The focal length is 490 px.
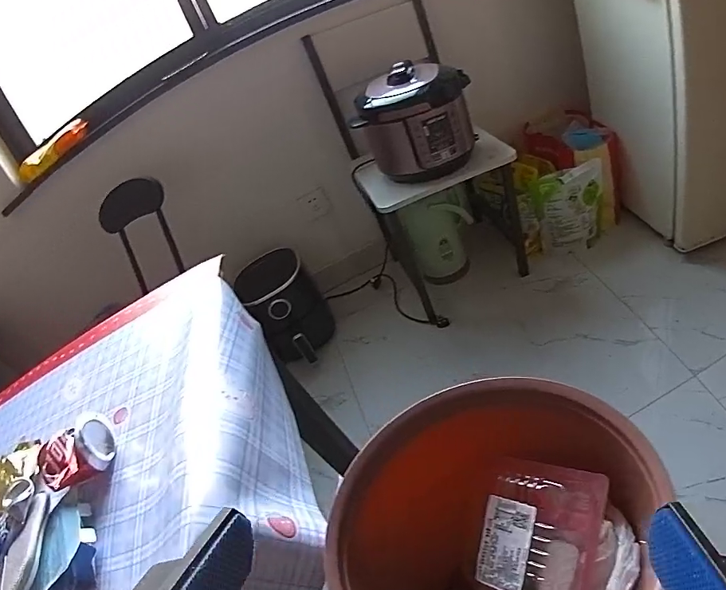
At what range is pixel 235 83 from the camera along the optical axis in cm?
129.7

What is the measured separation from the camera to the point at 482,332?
1359 millimetres

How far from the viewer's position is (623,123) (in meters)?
1.271

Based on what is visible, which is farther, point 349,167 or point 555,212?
point 349,167

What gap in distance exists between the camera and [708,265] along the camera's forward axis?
1.203 m

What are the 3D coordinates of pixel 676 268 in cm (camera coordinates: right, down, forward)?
(91.9, -10.9, 124.5)

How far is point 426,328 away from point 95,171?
1.134m

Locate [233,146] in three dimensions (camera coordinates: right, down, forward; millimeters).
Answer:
(-398, -452, 1407)

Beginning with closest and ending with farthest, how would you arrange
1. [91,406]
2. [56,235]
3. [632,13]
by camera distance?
[91,406] → [632,13] → [56,235]

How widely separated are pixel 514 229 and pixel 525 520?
113.0 cm

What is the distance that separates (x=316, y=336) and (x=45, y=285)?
0.974 m

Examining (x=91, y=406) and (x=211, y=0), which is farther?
(x=211, y=0)

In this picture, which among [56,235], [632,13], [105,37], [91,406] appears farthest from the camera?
[56,235]

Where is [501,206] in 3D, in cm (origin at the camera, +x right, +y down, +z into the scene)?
(41.4, -27.7, 144.6)

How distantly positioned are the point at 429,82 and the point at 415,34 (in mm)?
379

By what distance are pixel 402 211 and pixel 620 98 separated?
0.737 metres

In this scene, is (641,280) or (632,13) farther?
(641,280)

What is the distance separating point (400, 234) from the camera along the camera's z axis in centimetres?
129.7

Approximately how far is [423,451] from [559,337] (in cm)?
97.0

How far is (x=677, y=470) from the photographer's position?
84.9cm

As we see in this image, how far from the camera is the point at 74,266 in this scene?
1432mm

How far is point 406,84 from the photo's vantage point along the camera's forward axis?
1099 mm

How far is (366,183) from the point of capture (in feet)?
4.381
